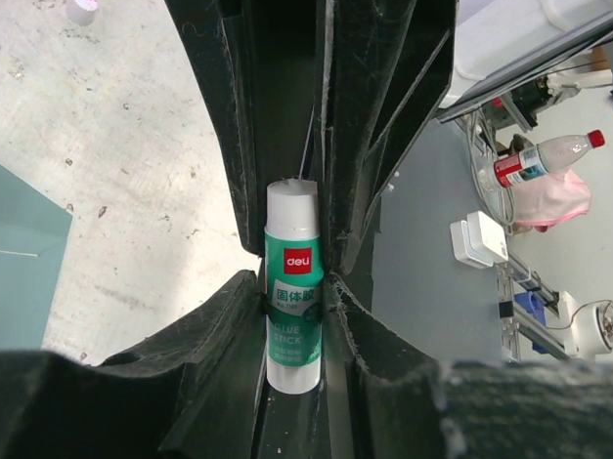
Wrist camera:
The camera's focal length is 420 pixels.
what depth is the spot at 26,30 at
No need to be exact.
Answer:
33 cm.
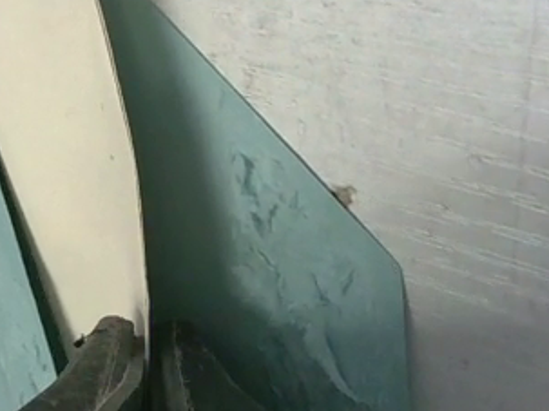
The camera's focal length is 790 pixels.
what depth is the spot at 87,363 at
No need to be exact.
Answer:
11 cm.
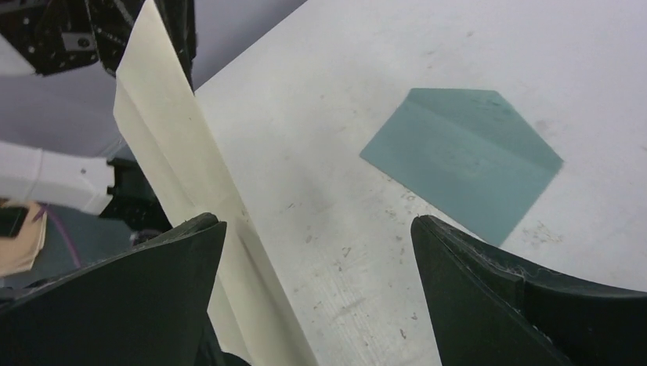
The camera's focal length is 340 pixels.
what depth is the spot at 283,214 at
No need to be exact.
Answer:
52 cm.
